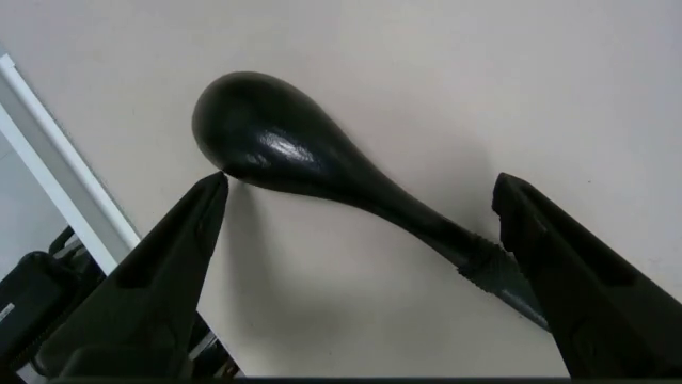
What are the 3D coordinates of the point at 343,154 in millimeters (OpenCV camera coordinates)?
(0, -12, 108)

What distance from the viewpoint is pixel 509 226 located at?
10.8cm

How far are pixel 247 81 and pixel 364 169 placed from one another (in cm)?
4.8

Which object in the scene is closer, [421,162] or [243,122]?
[243,122]

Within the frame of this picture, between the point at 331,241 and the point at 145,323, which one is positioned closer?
the point at 145,323

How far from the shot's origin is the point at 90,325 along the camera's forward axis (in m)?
0.062

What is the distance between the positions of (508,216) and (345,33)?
0.089 m

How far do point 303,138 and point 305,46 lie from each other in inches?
1.85

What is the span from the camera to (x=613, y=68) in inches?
5.34

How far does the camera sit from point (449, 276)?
0.127 m

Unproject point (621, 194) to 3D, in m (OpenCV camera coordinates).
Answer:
(0.108, 0.001, 0.132)

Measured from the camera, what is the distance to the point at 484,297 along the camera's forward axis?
12.8 centimetres

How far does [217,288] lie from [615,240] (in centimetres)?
15.1

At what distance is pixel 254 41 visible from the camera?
0.132m

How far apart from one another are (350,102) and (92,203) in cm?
38.8

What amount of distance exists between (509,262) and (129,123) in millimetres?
147

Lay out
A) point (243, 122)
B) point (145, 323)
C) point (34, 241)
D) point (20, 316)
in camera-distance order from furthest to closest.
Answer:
point (34, 241)
point (20, 316)
point (243, 122)
point (145, 323)

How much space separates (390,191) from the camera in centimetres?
11.0

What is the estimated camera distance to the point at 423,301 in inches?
4.99

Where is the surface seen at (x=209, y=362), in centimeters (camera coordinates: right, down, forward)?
(-27.6, 35.7, 71.3)

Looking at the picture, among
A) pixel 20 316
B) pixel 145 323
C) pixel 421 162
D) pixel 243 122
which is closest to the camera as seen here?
pixel 145 323

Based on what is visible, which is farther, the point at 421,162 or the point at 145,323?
the point at 421,162

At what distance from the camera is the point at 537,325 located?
0.418 ft
